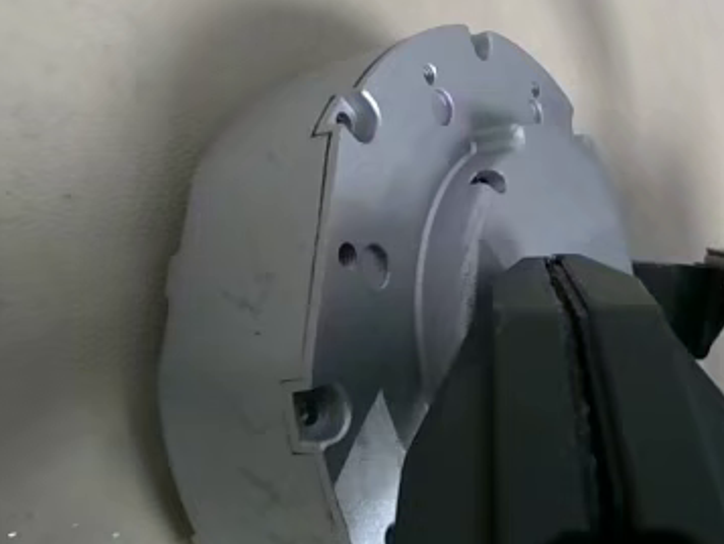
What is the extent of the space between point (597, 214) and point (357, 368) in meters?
0.068

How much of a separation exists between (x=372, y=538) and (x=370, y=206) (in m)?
0.038

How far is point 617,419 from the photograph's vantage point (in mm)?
64

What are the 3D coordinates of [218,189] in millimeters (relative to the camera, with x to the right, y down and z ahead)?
(-18, -10, 105)

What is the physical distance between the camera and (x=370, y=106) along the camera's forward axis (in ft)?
0.330

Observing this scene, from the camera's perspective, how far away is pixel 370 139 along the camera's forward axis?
0.099m

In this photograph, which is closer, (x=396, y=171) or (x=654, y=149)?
(x=396, y=171)

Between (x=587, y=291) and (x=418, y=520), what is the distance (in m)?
0.033

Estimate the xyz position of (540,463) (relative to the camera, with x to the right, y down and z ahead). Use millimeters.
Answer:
(14, 15, 61)

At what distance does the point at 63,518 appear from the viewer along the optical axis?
0.105 m

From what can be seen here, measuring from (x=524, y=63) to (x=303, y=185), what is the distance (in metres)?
0.056

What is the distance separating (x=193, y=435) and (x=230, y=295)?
1.7 centimetres

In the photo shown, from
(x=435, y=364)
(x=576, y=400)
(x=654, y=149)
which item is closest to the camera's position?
(x=576, y=400)

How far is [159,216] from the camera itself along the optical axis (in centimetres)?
11.9

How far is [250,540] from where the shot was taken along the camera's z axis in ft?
0.323

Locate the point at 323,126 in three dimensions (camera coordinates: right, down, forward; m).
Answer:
(-0.004, -0.017, 0.097)

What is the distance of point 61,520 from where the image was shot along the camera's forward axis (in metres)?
0.104

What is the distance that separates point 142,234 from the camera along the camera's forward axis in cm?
11.7

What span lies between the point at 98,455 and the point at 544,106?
0.086 metres

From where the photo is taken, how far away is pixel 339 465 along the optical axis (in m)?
0.090

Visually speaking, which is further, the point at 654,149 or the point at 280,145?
the point at 654,149

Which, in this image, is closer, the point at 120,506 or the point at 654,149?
the point at 120,506

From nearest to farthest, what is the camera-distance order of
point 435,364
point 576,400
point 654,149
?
point 576,400 < point 435,364 < point 654,149
